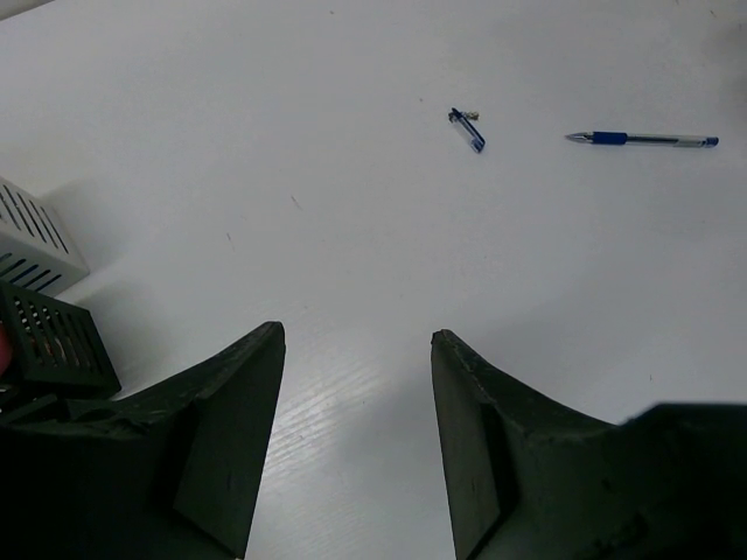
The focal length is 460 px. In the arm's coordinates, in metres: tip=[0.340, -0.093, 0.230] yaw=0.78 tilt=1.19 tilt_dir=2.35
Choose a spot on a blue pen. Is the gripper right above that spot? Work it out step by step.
Blue pen: pixel (611, 139)
Going straight down, the gripper lands at: (365, 391)
Gap right in the image: about 0.219 m
Gap up in the image: about 0.224 m
Image right, in the arm's axes = (cos(yaw), sin(yaw)) = (cos(0.78), sin(0.78)) = (0.711, 0.703)
Image up, in the arm's axes = (-sin(yaw), cos(yaw)) = (-0.703, 0.711)
Move = gap right * image right + gap up * image up = 0.219 * (0.711, 0.703) + 0.224 * (-0.703, 0.711) = (-0.002, 0.313) m
Target = tip + move = (0.340, -0.093) + (-0.002, 0.313) = (0.338, 0.220) m
Length of the move = sqrt((-0.002)^2 + 0.313^2) = 0.313 m
Lined up (within 0.02 m)? 0.313 >= 0.02, so no
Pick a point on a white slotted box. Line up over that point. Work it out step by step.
White slotted box: pixel (40, 257)
Going straight down, the gripper lands at: (365, 391)
Gap right in the image: about -0.237 m
Gap up in the image: about 0.086 m
Image right, in the arm's axes = (cos(yaw), sin(yaw)) = (cos(0.78), sin(0.78)) = (0.711, 0.703)
Image up, in the arm's axes = (-sin(yaw), cos(yaw)) = (-0.703, 0.711)
Move = gap right * image right + gap up * image up = -0.237 * (0.711, 0.703) + 0.086 * (-0.703, 0.711) = (-0.229, -0.105) m
Target = tip + move = (0.340, -0.093) + (-0.229, -0.105) = (0.111, -0.198) m
Length of the move = sqrt((-0.229)^2 + (-0.105)^2) = 0.252 m
Lined up before the move (within 0.02 m)? 0.252 >= 0.02, so no
